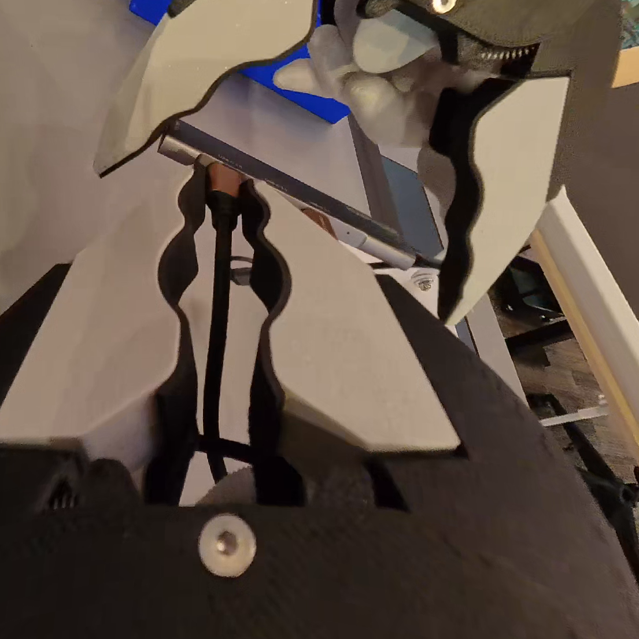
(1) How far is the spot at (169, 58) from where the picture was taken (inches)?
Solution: 4.6 in
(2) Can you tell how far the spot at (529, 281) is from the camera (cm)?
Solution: 243.5 cm
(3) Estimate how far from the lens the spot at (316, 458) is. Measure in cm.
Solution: 7.7 cm
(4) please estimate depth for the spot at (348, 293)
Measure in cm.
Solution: 9.2 cm
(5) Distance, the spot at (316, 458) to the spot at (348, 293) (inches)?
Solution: 1.2 in
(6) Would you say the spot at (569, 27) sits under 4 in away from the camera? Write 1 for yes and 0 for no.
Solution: 0
